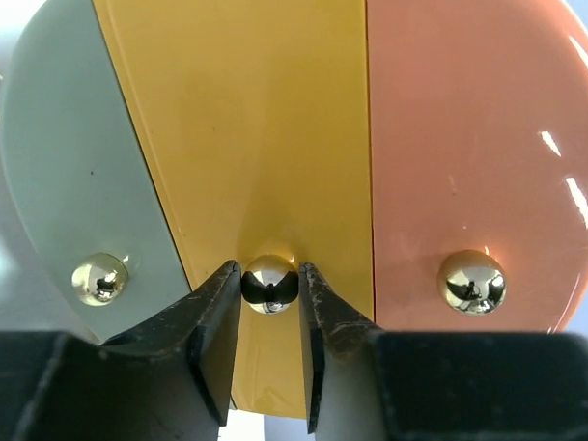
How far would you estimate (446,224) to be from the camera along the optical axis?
13.2cm

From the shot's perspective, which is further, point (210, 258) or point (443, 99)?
point (210, 258)

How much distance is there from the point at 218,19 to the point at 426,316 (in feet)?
0.43

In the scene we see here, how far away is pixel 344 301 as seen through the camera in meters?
0.10

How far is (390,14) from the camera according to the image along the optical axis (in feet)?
0.33

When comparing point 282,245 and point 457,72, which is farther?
point 282,245

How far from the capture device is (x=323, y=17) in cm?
10.3

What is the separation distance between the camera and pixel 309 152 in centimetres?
12.3

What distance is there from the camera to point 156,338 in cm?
7.5

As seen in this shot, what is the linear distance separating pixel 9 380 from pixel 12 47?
0.21 meters

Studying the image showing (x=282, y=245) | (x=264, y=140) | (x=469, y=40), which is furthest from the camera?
(x=282, y=245)

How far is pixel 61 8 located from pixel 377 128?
0.337 ft

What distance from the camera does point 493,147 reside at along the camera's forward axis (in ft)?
0.38

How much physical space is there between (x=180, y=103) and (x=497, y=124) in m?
0.10

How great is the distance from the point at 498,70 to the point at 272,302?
0.10 meters

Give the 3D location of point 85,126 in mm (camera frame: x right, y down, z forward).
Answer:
(-74, -33, 132)

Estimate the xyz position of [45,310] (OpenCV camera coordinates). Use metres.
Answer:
(-0.135, 0.049, 0.199)

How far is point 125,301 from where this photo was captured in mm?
178

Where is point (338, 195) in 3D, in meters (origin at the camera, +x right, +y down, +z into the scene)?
(0.015, -0.009, 0.130)

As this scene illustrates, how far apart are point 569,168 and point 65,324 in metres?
0.25

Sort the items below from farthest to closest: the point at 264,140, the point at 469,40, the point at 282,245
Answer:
the point at 282,245, the point at 264,140, the point at 469,40

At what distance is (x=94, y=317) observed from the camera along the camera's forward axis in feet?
0.61
